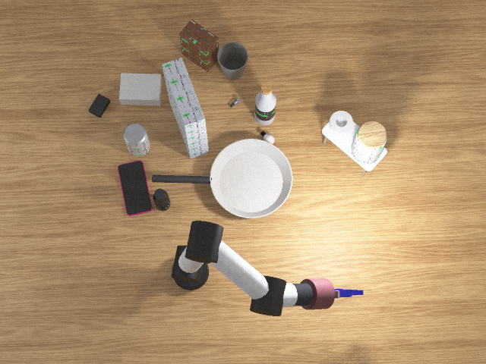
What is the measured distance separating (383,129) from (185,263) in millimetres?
650

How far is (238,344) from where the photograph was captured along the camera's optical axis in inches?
106.68

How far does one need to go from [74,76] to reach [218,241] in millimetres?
902

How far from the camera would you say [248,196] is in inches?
111.10

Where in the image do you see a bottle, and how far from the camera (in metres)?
[161, 199], 2.721 metres

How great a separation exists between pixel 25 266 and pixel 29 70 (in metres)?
0.607

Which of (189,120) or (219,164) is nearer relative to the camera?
(189,120)

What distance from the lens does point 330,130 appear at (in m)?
2.776

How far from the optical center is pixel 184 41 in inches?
111.35

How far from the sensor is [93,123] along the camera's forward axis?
2.887 m

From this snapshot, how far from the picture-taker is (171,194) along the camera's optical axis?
2.828 metres

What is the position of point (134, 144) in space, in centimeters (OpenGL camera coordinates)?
(-30.8, 10.7, -274.5)

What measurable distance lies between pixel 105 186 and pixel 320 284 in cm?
74.5

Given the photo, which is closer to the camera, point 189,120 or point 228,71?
point 189,120

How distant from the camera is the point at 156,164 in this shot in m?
2.853

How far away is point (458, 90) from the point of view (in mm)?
2916

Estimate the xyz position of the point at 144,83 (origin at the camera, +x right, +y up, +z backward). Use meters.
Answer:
(-0.293, 0.295, -2.873)
